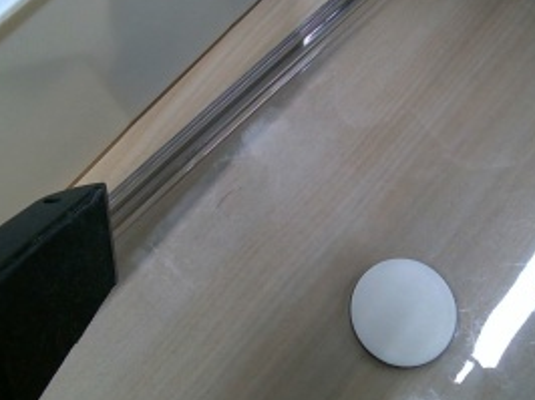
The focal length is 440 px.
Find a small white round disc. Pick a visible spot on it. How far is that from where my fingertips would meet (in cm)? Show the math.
Where the fingertips would meet: at (336, 206), depth ≈ 11.2 cm
Small white round disc: at (403, 312), depth ≈ 14.7 cm
Ahead = object depth - fingertip depth = 14.7 - 11.2 = 3.5 cm
Right of the fingertips ≈ 2.6 cm
Down from the fingertips ≈ 3.6 cm
Distance = √(ahead² + right² + down²) = √(3.5² + 2.6² + 3.6²) = 5.7 cm
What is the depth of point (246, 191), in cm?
16.4
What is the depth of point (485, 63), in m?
0.18
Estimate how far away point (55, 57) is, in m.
0.12
